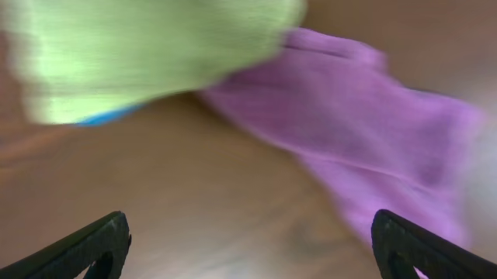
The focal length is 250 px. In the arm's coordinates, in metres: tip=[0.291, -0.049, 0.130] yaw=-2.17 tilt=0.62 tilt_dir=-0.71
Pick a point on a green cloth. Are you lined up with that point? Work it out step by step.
Green cloth: pixel (111, 53)
Going straight down, the gripper lands at: (235, 204)
Error right in the image ≈ -0.107 m
Error up in the image ≈ 0.127 m
Image right, in the arm's axes = (cos(yaw), sin(yaw)) = (cos(-2.17), sin(-2.17)) = (-0.564, -0.826)
Image up, in the arm's axes = (-sin(yaw), cos(yaw)) = (0.826, -0.564)
Move = error right × image right + error up × image up = -0.107 × (-0.564, -0.826) + 0.127 × (0.826, -0.564) = (0.165, 0.017) m
Goal = tip + move = (0.291, -0.049) + (0.165, 0.017) = (0.456, -0.032) m
Length of the move = √(0.165² + 0.017²) = 0.166 m
Lined up (within 0.02 m)? 0.166 ≥ 0.02, so no
